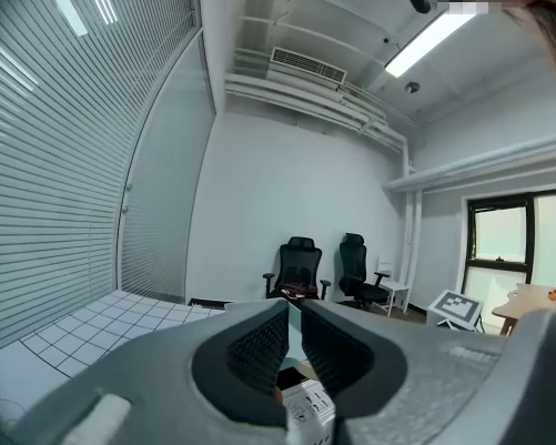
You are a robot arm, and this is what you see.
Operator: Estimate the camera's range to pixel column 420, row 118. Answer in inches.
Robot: 76.1
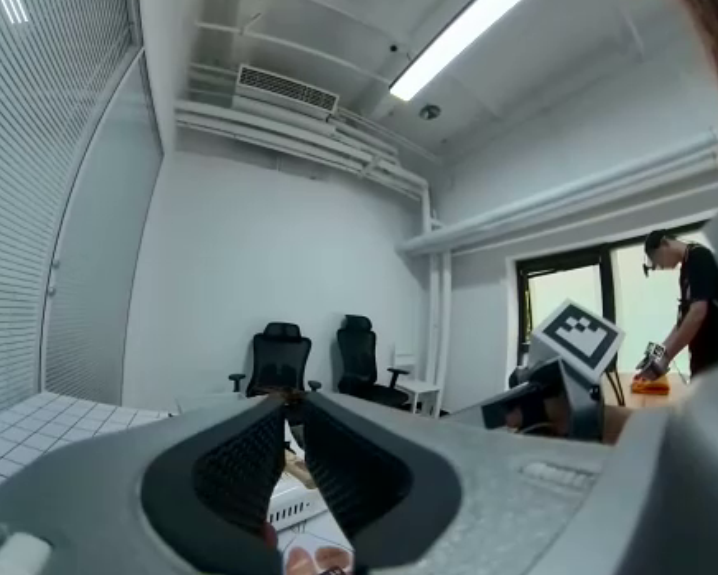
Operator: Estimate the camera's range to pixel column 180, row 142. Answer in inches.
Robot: 69.1
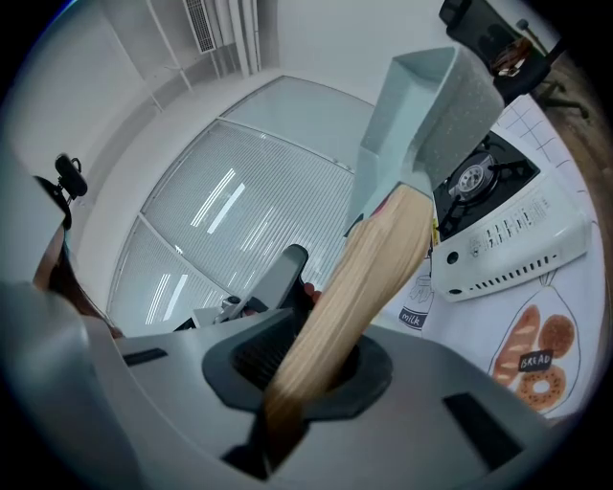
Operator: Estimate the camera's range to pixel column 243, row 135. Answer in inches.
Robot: 37.9
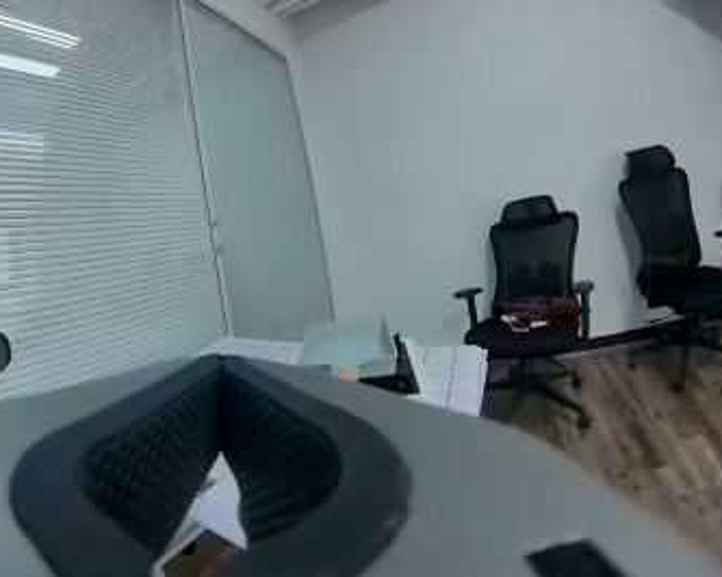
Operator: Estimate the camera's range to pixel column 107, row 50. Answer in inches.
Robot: 26.7
